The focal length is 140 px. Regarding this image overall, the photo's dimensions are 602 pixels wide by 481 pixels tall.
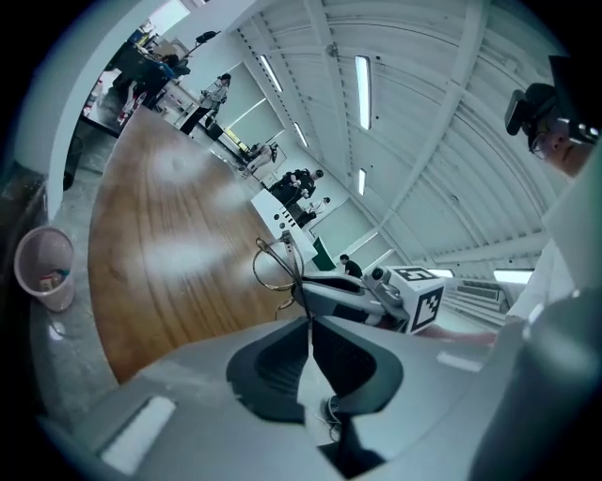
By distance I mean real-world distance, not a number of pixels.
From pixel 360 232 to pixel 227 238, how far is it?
4.550 meters

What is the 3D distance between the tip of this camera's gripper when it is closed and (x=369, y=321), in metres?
0.084

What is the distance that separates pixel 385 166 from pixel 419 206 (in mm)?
1128

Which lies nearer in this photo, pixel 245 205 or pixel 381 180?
pixel 245 205

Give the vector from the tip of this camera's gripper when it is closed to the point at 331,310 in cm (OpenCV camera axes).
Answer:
(2.0, 1.8, 3.4)

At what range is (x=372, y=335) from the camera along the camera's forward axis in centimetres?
6.9

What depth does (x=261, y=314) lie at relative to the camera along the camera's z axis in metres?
0.273

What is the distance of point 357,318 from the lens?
5.69 inches

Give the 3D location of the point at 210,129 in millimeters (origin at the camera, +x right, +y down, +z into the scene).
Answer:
(-3197, -3862, 3454)

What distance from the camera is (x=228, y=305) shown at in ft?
0.710

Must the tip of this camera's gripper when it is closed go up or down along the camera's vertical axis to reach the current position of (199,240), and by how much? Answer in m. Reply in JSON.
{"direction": "up", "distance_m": 0.062}

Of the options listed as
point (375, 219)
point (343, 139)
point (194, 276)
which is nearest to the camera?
point (194, 276)

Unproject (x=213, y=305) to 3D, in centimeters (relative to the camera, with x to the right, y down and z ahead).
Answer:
(-14.6, 9.8, 19.1)

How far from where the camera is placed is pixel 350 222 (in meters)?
4.509

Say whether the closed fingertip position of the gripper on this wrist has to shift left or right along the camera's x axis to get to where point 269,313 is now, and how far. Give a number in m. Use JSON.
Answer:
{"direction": "left", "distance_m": 0.089}

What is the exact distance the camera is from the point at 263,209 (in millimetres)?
2407

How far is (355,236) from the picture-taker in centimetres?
444.2

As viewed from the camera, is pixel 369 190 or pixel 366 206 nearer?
pixel 369 190

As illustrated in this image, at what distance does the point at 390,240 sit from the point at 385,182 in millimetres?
1911

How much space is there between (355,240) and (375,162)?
7.902ft

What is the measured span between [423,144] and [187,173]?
273.0 centimetres

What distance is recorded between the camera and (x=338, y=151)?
149.94 inches

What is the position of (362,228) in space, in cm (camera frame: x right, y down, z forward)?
(184.4, -49.7, 442.0)

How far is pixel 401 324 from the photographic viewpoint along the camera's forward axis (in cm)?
13.3

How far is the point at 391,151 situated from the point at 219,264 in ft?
10.488

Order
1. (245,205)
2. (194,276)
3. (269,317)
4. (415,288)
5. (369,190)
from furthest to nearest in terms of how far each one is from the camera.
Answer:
(369,190) → (245,205) → (269,317) → (194,276) → (415,288)

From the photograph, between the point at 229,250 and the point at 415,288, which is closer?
the point at 415,288
